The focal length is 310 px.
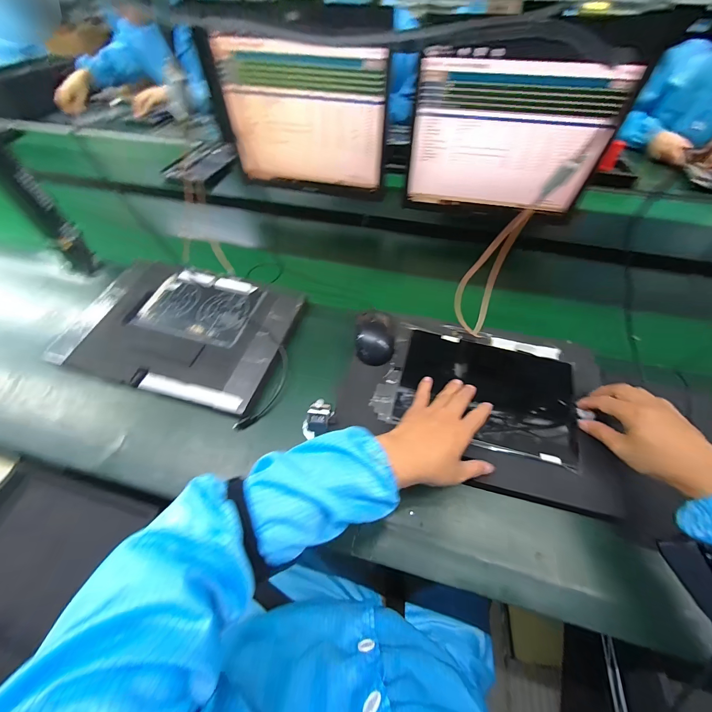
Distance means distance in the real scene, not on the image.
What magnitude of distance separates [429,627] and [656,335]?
4.856 ft

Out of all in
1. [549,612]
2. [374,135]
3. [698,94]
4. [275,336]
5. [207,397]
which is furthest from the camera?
[698,94]

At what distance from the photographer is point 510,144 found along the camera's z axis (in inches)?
23.76

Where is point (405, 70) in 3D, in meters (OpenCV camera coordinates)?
(0.088, -0.510, 0.552)

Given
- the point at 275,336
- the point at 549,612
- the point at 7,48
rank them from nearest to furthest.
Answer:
the point at 549,612 → the point at 275,336 → the point at 7,48

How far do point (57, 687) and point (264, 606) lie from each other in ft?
1.093

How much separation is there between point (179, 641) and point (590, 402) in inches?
20.20

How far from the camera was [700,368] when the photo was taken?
1178 mm

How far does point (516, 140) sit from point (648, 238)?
99.9 centimetres

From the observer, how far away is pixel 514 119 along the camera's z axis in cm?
57.0

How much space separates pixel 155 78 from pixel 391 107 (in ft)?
5.119

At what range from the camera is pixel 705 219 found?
1.035 meters

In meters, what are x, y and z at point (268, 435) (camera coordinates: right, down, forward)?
(-0.137, 0.125, 0.484)

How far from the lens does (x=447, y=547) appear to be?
14.83 inches

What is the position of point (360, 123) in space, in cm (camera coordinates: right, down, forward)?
(1.0, -47.5, 63.1)

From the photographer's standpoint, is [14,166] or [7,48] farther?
[7,48]

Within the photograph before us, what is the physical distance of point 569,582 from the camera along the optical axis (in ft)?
1.195

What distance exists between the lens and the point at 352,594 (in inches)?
18.92

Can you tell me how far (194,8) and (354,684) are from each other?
0.695 m

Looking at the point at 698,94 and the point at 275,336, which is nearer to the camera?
the point at 275,336

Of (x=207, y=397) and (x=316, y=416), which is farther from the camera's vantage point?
(x=207, y=397)

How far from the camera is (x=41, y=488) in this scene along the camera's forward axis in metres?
0.535

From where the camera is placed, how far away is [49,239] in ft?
2.020
